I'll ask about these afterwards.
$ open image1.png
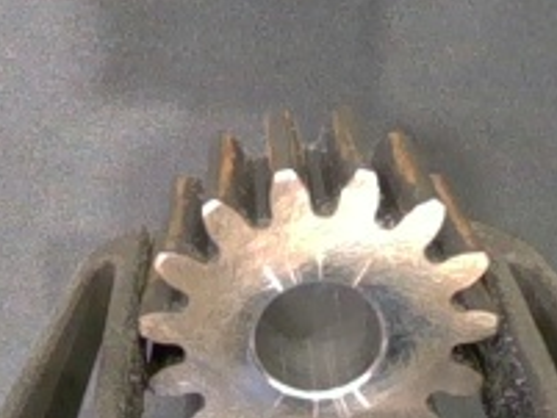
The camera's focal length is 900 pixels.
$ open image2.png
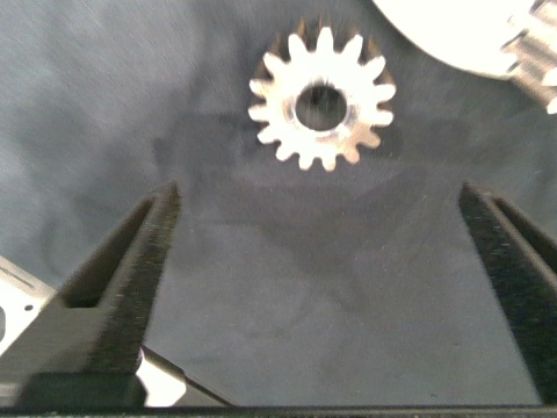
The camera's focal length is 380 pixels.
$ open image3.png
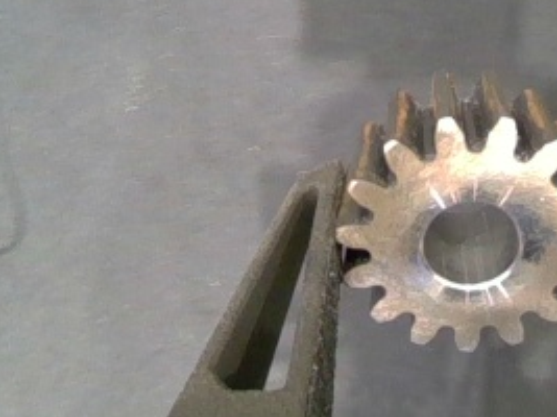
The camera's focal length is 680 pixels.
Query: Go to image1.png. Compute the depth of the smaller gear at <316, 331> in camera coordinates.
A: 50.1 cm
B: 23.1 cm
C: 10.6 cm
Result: C
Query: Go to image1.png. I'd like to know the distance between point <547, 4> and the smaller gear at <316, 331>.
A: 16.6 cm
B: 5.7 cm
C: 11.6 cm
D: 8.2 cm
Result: C
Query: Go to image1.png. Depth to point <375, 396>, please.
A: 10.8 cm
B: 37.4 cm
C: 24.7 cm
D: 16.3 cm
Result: A
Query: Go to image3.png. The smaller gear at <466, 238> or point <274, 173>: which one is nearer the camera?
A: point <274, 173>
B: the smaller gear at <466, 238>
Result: B
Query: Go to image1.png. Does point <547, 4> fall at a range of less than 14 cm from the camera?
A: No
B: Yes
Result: A
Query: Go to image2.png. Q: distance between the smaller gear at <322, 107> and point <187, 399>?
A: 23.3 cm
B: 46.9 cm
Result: A
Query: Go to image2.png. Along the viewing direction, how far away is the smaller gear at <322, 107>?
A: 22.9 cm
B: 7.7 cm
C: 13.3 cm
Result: C
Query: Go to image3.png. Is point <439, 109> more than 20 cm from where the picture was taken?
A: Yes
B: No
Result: B
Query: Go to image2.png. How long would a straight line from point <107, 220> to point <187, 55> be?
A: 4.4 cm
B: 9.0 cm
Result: B
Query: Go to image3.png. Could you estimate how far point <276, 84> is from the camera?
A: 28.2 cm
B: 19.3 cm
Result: B
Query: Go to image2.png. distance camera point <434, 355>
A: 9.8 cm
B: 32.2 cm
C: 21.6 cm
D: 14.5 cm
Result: C
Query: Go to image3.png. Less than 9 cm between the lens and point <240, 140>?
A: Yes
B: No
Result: B
